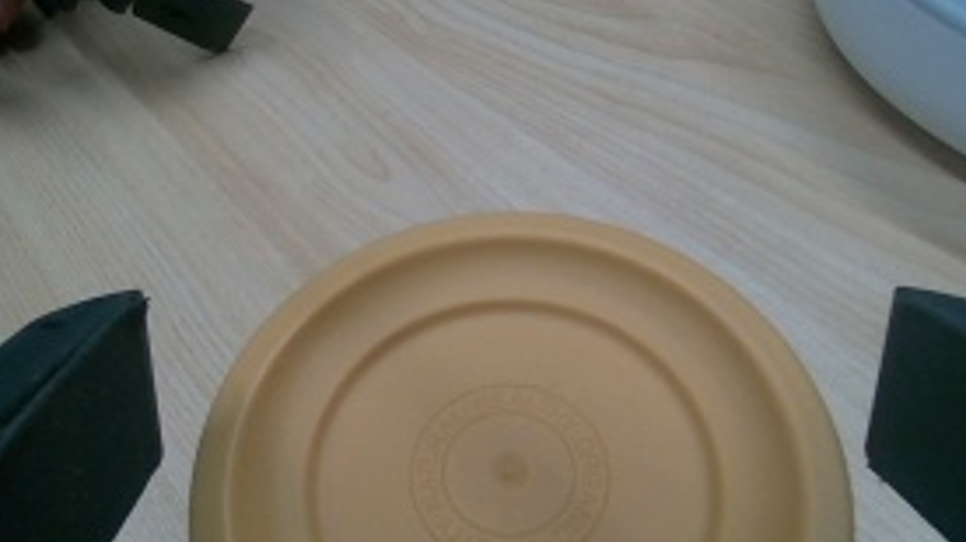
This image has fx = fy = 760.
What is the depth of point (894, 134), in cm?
24.2
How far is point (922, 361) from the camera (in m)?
0.084
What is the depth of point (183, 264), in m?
0.236
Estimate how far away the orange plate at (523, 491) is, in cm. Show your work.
Physical span ≈ 7.7 cm
Opposite edges: (201, 449), (838, 449)
Span in pixels = 838 - 201 = 637 px
Depth = focal length × physical span / span in pixels = 760 × 7.7 / 637 = 9.2 cm
